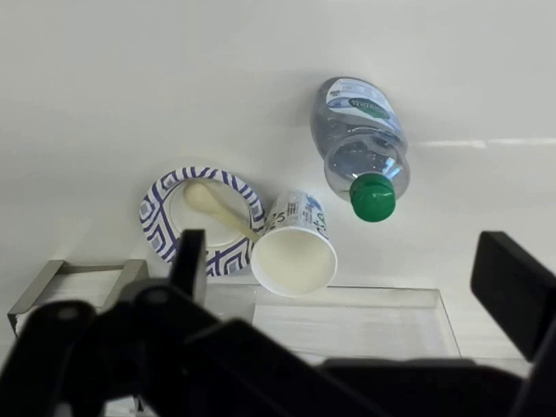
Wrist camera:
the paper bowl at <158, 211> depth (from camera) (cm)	59
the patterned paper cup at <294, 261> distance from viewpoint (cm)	52
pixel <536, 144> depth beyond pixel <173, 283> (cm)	43
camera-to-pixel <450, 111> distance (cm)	54
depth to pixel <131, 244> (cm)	64
